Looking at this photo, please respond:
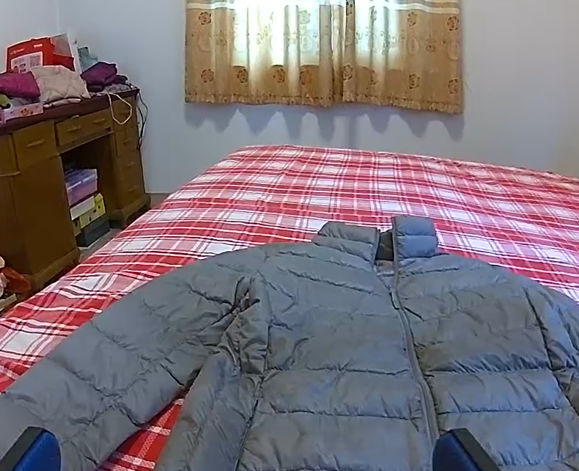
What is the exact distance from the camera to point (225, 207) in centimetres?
97.6

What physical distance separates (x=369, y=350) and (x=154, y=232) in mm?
533

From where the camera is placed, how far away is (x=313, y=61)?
2.27 m

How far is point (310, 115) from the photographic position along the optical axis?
2441 millimetres

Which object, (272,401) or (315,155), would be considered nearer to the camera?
(272,401)

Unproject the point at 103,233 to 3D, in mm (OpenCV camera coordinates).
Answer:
(-1014, -29, 2352)

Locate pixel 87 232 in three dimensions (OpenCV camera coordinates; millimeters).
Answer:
(-1036, -38, 2186)

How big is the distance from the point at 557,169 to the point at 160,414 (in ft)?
8.35

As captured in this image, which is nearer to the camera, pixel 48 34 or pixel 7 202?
pixel 7 202

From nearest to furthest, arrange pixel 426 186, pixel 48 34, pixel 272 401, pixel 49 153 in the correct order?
pixel 272 401 → pixel 426 186 → pixel 49 153 → pixel 48 34

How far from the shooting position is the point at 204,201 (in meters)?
1.03

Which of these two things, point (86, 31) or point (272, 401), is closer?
point (272, 401)

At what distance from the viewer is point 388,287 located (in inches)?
25.08

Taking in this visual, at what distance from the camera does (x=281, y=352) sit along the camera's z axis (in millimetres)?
469

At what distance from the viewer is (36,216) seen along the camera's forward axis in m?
1.70

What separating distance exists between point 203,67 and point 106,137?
2.130 feet

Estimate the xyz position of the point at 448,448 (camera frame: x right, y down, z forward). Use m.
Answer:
(0.042, 0.053, 0.103)

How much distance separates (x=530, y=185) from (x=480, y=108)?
3.715 feet

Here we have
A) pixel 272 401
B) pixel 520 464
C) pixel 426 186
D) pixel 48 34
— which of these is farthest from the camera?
pixel 48 34

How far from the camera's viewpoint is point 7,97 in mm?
1679

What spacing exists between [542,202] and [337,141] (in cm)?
146.2

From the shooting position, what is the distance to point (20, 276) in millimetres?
1680

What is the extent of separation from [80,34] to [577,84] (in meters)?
2.90
